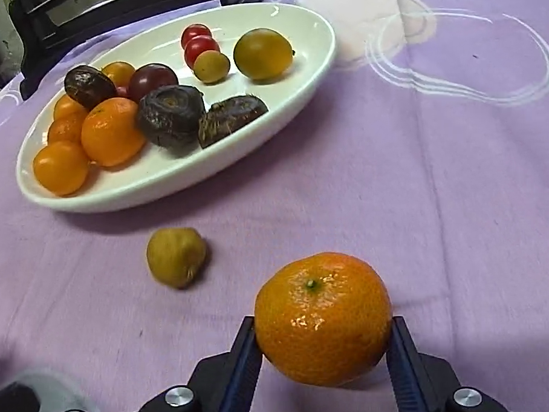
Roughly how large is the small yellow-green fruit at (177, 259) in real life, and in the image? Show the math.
Real span ~ 2.7 cm
Edges: (177, 227), (177, 289)
Span in pixels = 289 - 227 = 62 px
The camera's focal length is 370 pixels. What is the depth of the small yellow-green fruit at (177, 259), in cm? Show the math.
Distance from the camera = focal length * real span / span in pixels = 370 * 2.7 / 62 = 16.1 cm
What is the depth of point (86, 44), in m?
0.42
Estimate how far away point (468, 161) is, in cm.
17.9
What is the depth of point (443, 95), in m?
0.21
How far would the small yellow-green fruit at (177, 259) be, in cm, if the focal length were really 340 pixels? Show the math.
Distance from the camera = focal length * real span / span in pixels = 340 * 2.7 / 62 = 14.8 cm
